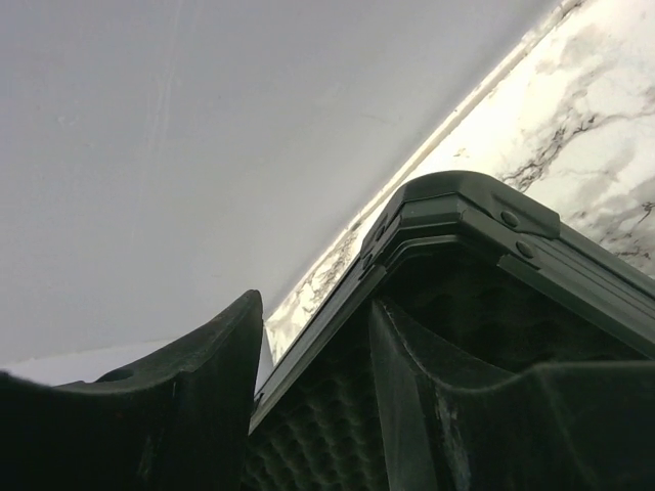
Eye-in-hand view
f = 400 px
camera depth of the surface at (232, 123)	30.5 cm
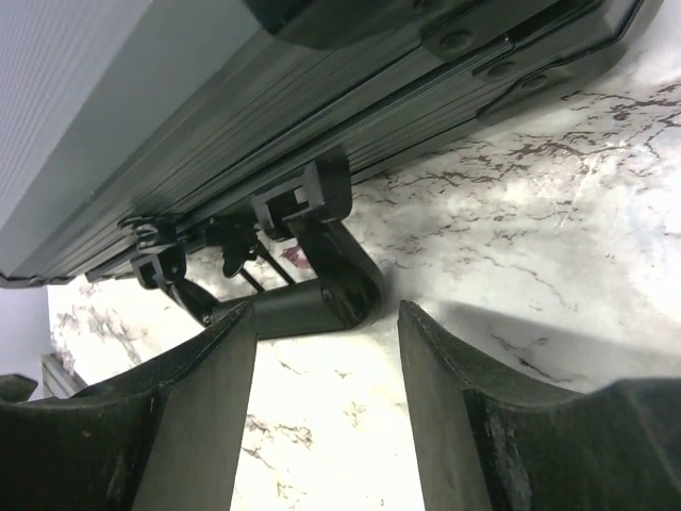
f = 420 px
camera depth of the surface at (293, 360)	22.3 cm
